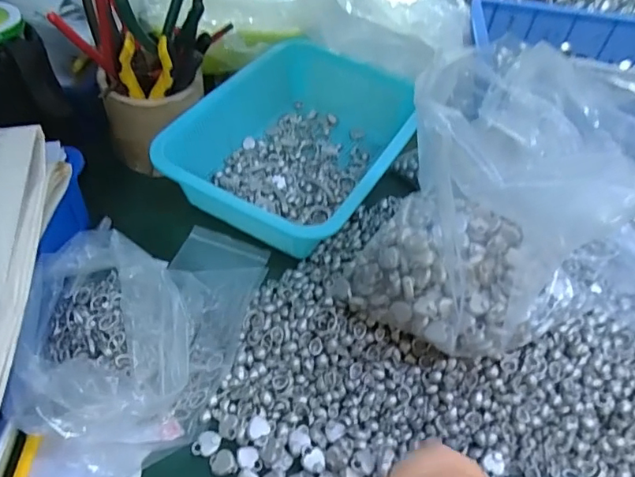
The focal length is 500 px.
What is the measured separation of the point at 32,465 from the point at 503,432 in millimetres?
337

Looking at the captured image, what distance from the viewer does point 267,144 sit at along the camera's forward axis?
1.842ft

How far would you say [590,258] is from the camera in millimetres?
448

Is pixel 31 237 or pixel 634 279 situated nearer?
pixel 31 237

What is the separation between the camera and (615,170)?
0.327m

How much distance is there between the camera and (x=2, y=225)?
324 mm

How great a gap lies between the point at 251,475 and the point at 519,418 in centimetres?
20.2

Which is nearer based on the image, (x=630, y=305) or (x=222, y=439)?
(x=222, y=439)

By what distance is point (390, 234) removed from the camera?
1.286 feet

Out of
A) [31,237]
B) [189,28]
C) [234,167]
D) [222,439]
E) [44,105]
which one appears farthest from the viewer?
[234,167]

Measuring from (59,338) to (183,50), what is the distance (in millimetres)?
276

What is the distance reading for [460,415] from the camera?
38.1cm

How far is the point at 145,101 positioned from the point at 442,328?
0.328 m

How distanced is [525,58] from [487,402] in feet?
1.066

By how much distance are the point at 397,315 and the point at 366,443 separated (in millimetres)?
95

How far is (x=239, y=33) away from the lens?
0.581 meters

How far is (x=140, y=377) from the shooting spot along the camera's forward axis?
1.140ft

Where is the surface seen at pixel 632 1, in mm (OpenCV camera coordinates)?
(526, -395, 841)

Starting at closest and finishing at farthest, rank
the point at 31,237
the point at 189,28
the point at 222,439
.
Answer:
the point at 31,237, the point at 222,439, the point at 189,28

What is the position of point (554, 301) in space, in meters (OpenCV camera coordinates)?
(0.179, 0.047, 0.381)

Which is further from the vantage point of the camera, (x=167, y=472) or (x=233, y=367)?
(x=233, y=367)

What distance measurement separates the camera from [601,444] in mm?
377

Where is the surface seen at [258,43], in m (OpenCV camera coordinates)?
(-0.067, -0.222, 0.573)
